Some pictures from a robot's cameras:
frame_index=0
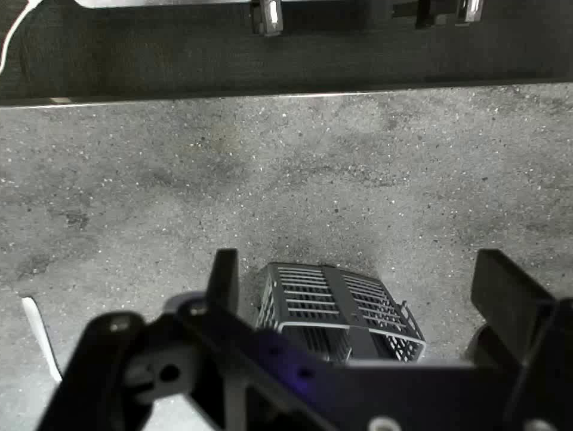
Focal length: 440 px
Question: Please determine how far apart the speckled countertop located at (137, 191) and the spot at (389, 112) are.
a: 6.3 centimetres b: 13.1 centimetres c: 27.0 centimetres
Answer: c

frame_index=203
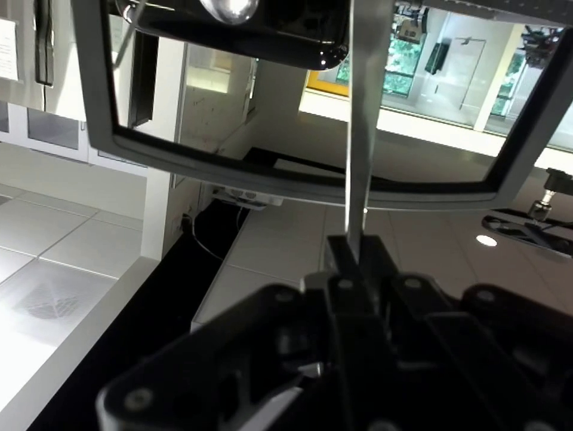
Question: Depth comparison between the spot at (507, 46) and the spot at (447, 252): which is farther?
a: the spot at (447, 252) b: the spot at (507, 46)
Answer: b

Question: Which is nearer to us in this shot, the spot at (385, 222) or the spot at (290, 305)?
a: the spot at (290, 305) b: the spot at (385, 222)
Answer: a

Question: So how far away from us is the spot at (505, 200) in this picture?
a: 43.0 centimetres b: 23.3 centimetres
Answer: b

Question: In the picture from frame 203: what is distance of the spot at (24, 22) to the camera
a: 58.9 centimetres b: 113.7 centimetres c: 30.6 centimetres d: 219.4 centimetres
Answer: d

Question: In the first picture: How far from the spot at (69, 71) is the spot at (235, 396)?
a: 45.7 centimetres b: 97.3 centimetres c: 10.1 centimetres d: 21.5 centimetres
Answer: b

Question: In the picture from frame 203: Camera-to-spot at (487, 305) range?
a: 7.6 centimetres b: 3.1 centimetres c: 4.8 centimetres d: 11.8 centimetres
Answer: d

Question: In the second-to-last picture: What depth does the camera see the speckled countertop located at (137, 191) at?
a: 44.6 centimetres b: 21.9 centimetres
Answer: a

